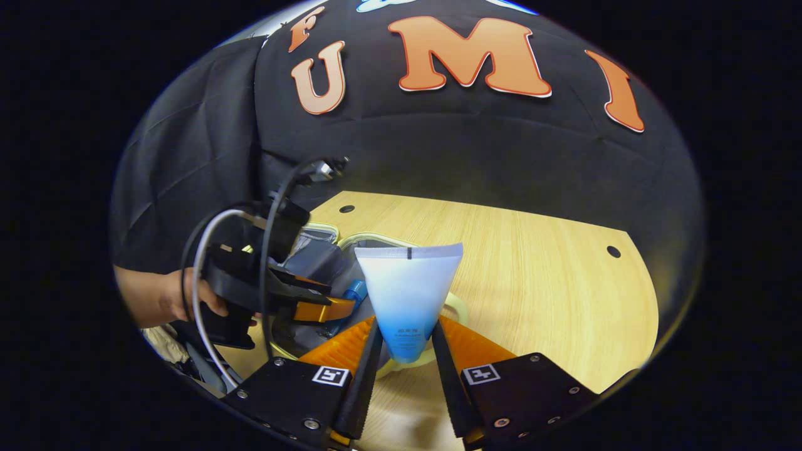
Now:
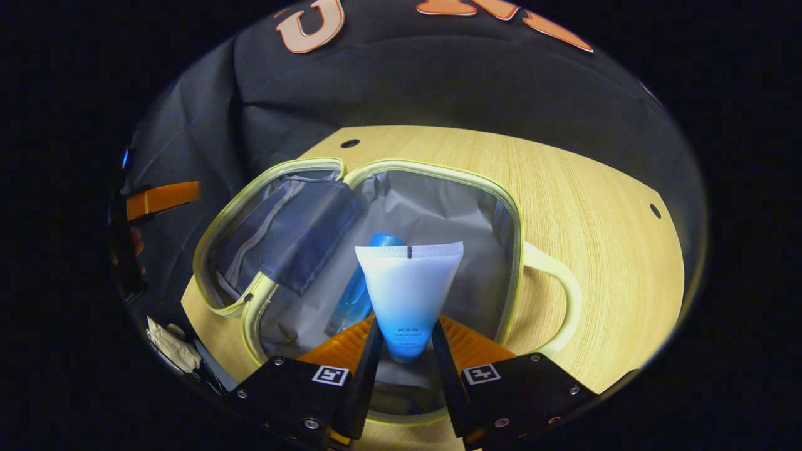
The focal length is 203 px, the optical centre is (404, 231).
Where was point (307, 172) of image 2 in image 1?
[312, 232]
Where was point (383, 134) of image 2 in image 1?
[373, 203]
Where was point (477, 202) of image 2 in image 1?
hidden
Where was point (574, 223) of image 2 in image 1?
[507, 275]
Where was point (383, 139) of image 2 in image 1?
[372, 207]
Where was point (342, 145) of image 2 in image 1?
[340, 209]
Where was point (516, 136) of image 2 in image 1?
[478, 205]
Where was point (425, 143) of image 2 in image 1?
[402, 214]
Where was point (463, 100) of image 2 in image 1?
[435, 177]
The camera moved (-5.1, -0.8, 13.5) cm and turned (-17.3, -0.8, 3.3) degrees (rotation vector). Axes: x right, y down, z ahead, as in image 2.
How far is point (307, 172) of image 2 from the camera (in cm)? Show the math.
Match in image 1: (312, 232)
Lens distortion: too large to triangulate
Estimated depth ~ 30.7 cm
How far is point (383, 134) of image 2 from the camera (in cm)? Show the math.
Match in image 1: (373, 203)
Lens distortion: too large to triangulate
Estimated depth ~ 47.1 cm
